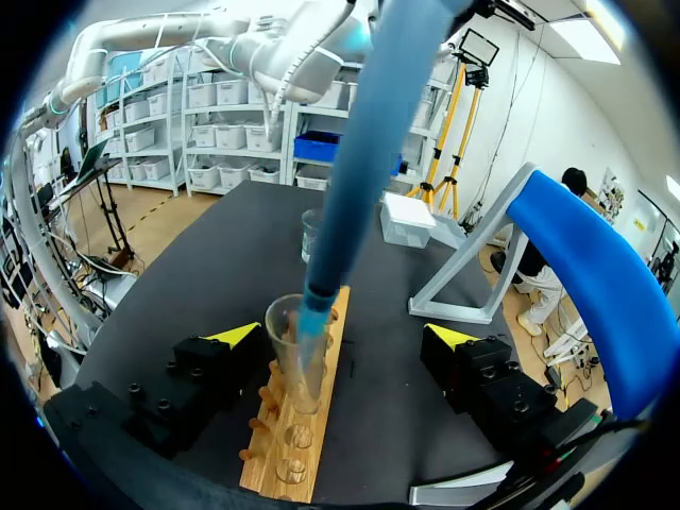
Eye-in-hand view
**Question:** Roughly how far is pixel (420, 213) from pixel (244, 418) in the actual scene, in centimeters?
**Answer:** Roughly 49.6 cm.

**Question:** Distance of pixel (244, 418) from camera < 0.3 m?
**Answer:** yes

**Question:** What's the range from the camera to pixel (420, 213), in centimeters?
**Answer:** The camera is 48.5 cm from pixel (420, 213).

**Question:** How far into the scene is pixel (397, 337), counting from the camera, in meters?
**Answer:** I'd say 0.297 m.

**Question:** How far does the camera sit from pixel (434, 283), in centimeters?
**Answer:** About 30.5 cm from the camera.

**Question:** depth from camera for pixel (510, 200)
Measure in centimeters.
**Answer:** I'd say 20.3 cm.

